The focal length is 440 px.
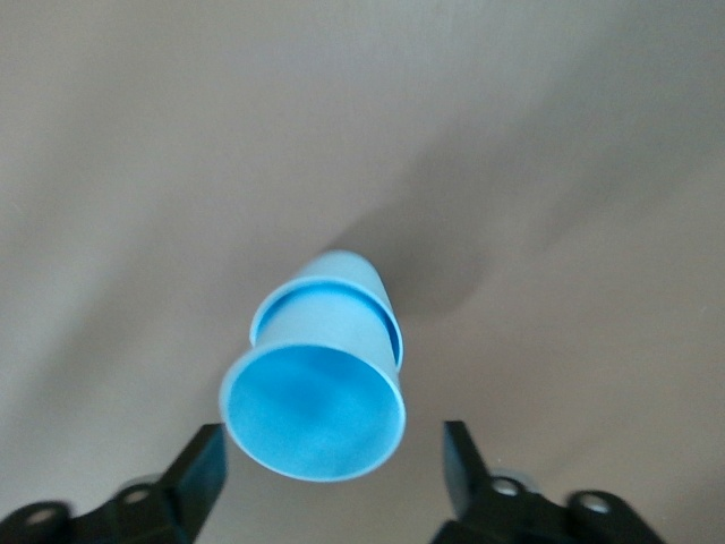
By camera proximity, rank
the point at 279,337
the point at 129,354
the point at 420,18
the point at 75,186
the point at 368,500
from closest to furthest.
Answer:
the point at 279,337, the point at 420,18, the point at 75,186, the point at 129,354, the point at 368,500

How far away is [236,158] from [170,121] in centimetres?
4.3

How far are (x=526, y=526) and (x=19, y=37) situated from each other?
33.8 centimetres

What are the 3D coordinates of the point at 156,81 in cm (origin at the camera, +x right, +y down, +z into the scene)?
(-12.2, -11.2, 25.4)

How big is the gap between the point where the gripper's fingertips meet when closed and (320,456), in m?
0.02

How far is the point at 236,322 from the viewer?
0.30 meters

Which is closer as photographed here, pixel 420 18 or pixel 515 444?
pixel 420 18

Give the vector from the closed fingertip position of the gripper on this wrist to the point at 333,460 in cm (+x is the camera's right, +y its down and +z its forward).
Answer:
(-0.2, 1.4, 0.8)

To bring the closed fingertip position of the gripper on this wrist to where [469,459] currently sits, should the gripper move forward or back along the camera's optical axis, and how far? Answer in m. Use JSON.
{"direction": "back", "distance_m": 0.039}

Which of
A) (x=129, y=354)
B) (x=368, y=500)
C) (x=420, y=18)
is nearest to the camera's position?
(x=420, y=18)

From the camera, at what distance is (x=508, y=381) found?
1.019 feet

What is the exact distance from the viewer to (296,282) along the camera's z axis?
20.3cm

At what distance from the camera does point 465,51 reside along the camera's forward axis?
0.24m

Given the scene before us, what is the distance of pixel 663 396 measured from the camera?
12.28 inches

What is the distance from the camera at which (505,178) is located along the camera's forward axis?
26.7 cm

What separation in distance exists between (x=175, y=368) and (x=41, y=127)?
0.18 metres

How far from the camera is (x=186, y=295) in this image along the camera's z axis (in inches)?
11.72

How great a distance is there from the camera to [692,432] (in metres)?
0.32

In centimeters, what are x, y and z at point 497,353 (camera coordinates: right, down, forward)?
(9.2, 5.5, 30.5)

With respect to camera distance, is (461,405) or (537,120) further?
(461,405)

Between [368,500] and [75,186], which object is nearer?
[75,186]

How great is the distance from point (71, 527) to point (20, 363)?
28.8cm

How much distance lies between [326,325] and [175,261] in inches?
6.81

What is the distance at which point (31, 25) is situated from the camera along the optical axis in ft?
0.81

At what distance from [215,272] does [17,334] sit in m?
0.16

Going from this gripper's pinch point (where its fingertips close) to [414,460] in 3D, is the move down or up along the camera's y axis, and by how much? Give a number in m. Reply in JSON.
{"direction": "down", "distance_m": 0.083}

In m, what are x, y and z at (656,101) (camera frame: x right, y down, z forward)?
(0.167, -0.099, 0.249)
